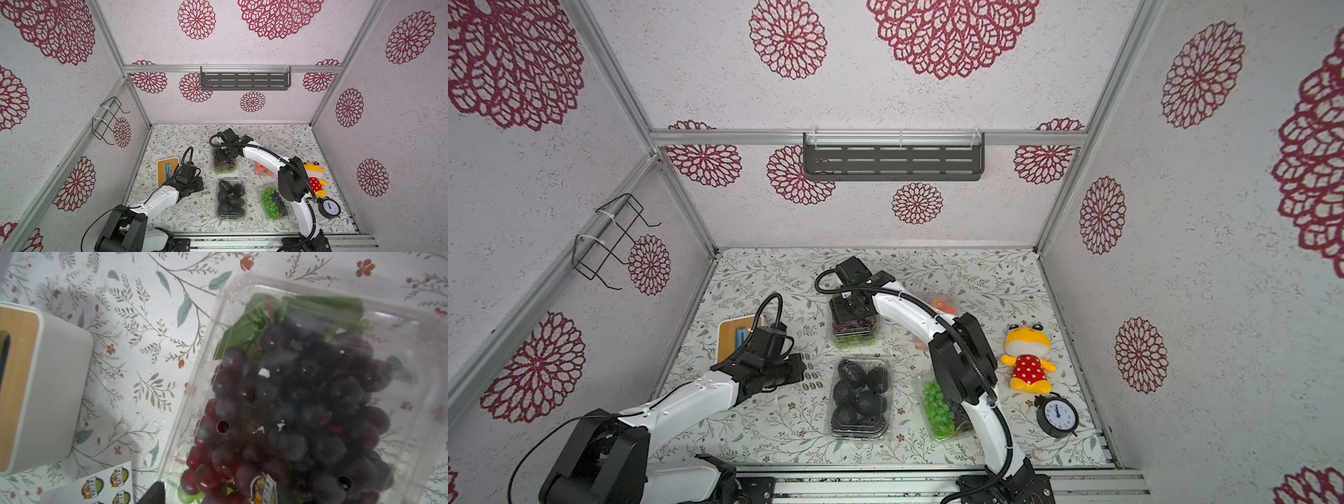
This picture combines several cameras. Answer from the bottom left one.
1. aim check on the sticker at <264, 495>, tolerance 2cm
No
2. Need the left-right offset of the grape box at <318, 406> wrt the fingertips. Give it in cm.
right by 5.9
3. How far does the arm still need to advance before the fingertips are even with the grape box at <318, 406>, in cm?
2.5
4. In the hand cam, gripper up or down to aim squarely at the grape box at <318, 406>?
up
